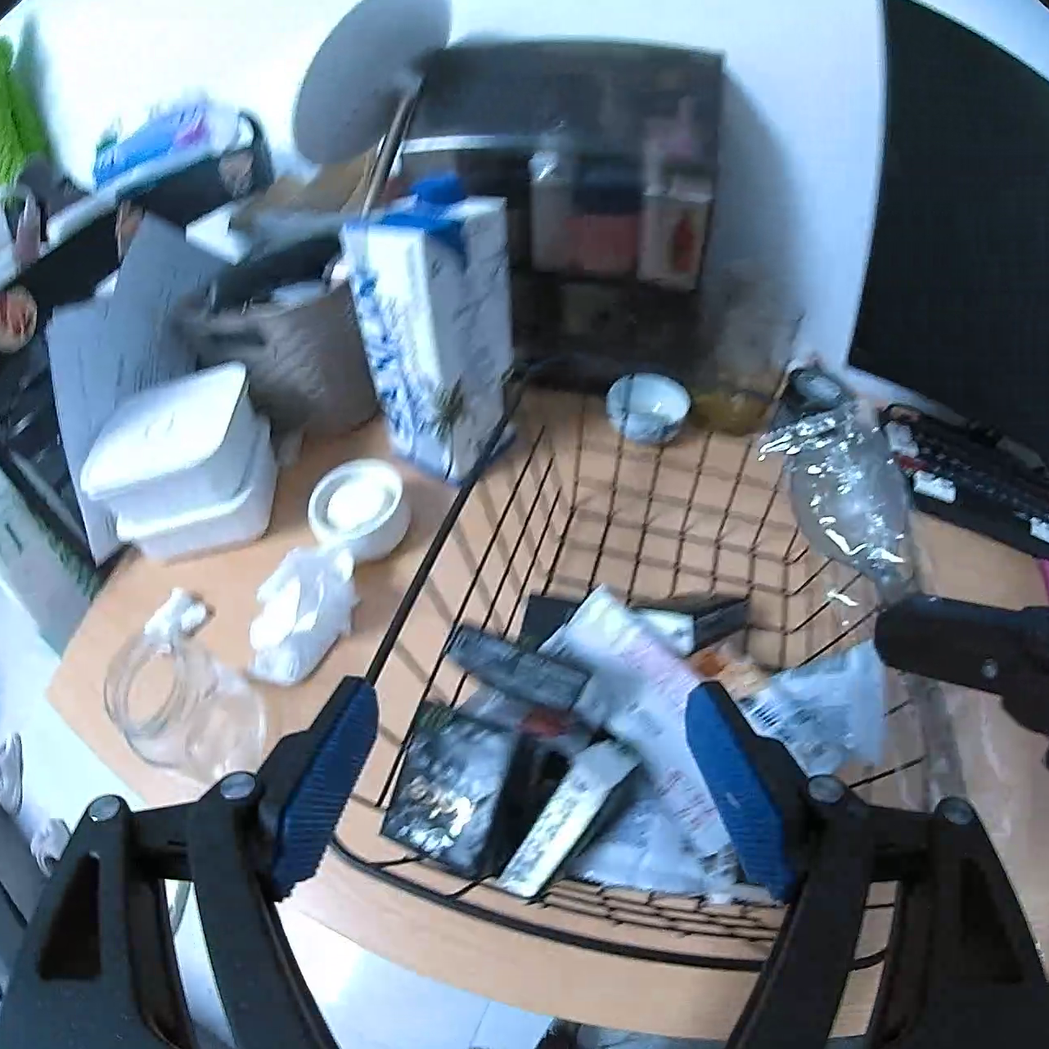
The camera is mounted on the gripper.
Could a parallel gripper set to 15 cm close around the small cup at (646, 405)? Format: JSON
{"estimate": true}
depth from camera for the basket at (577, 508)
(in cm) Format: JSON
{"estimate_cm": 36.1}
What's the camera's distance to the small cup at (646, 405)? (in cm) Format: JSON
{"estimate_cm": 38.6}
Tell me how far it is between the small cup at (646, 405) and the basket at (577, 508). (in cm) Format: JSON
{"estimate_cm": 10.7}
